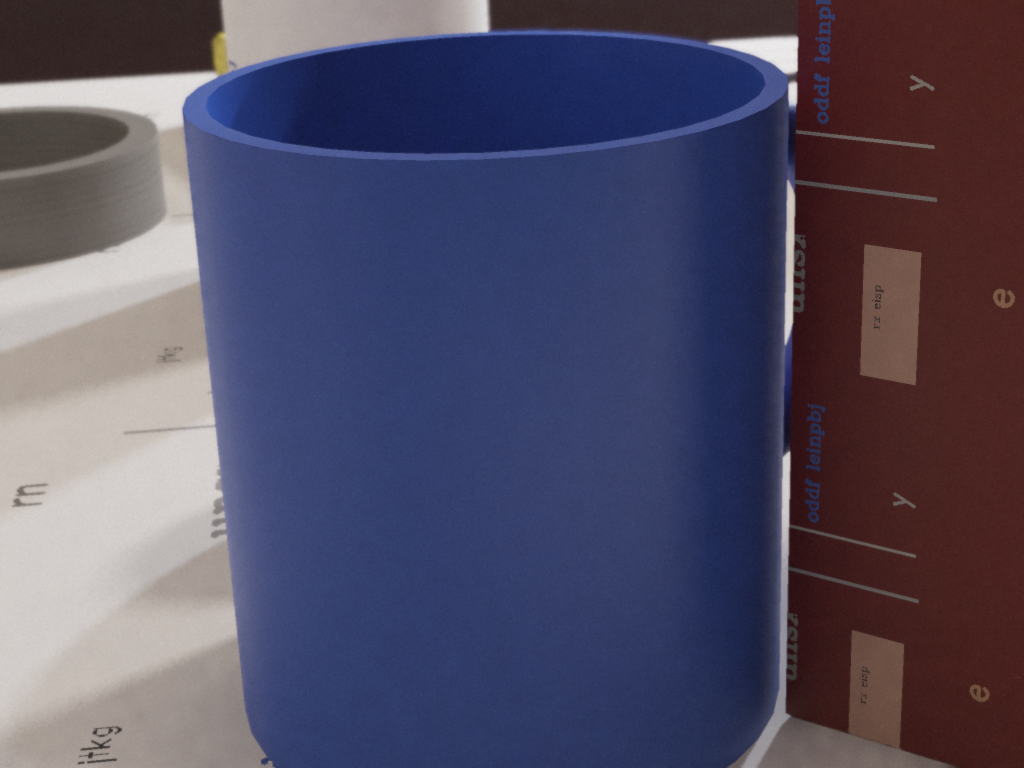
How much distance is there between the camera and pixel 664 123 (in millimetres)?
268

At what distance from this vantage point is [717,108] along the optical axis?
25.8 cm

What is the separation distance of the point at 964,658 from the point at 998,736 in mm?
11

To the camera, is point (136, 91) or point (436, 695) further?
point (136, 91)

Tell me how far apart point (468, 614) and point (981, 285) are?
74 mm

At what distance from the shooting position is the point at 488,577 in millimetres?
222

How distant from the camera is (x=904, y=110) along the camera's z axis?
0.218m

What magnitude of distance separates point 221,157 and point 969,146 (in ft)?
0.292

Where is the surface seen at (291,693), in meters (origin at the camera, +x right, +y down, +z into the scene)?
(-0.029, 0.041, 0.242)

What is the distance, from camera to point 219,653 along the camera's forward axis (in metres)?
0.281

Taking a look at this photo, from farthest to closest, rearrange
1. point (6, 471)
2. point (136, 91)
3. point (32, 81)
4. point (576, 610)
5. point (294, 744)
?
point (32, 81) > point (136, 91) > point (6, 471) > point (294, 744) > point (576, 610)

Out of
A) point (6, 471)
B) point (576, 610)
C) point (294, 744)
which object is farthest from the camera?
point (6, 471)

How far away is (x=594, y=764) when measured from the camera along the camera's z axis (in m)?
0.233

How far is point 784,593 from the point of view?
292 mm

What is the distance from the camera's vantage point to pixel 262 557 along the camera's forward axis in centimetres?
23.8

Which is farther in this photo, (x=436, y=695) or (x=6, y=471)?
(x=6, y=471)

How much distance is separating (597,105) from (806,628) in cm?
8.4

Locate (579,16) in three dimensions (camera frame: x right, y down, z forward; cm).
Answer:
(3.7, -20.1, 99.7)

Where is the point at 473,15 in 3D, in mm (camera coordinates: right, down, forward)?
(-9, -87, 428)

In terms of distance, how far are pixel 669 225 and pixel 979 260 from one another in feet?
0.126

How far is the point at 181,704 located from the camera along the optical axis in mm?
267

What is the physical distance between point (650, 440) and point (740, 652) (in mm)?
39

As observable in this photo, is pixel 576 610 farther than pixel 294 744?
No
